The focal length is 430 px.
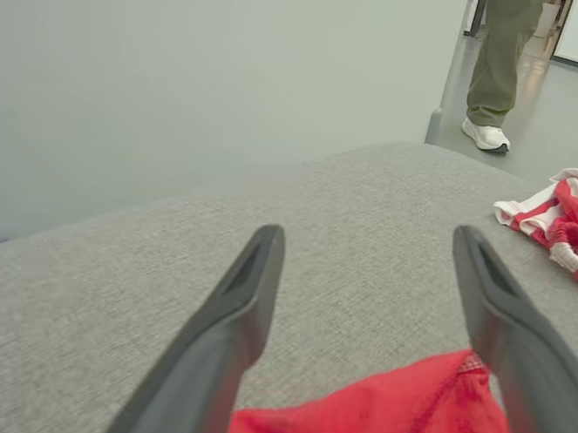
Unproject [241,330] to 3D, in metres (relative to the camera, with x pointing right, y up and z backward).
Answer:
(-0.008, -0.021, -0.082)

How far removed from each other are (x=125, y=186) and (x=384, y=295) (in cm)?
48.7

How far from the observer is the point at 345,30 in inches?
28.83

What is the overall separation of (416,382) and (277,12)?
2.005 feet

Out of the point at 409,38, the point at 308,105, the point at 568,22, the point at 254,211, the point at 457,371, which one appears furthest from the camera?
the point at 568,22

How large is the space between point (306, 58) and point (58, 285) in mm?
581

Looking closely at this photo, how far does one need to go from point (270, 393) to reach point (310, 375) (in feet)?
0.063

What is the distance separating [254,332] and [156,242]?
0.203 m

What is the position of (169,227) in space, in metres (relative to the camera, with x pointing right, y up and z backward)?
(-0.076, -0.007, -0.290)

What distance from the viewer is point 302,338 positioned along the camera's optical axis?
205 mm

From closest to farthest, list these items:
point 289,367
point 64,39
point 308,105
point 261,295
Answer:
point 261,295
point 289,367
point 64,39
point 308,105

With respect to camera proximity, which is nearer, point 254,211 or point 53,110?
point 254,211

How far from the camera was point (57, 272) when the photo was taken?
0.805ft

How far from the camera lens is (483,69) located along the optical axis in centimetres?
130.2

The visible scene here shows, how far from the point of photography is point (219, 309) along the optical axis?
3.22 inches

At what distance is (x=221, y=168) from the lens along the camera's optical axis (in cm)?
71.2

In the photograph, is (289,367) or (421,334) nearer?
(289,367)

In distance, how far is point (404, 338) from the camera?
0.686 ft

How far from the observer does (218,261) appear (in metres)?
0.257

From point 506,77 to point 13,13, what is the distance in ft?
4.123

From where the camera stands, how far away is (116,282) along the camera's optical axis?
0.238 meters

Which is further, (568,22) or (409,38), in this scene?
(568,22)

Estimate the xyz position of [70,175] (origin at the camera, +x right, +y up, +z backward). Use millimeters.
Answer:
(-270, 52, -574)
